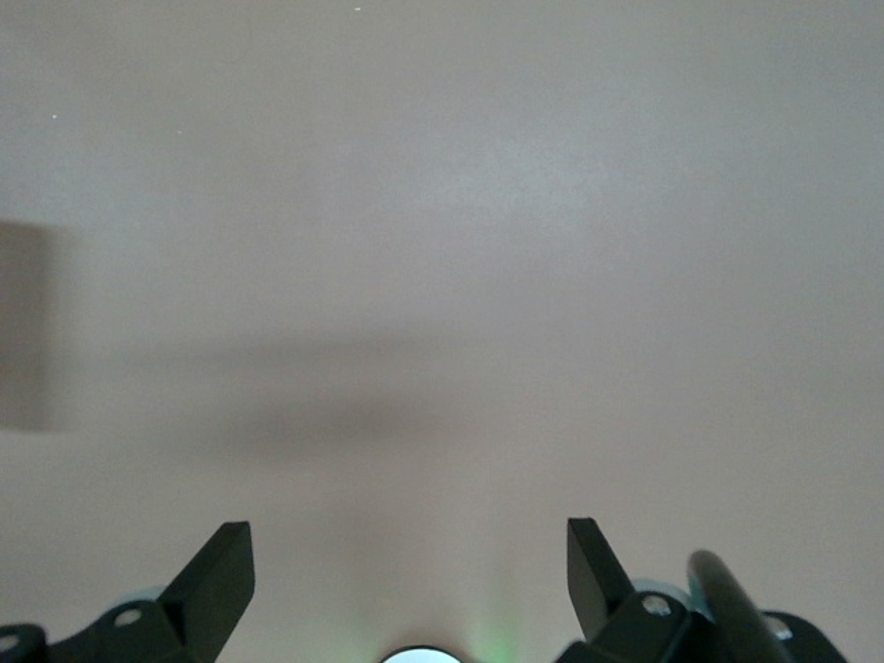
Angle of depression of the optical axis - 82 deg
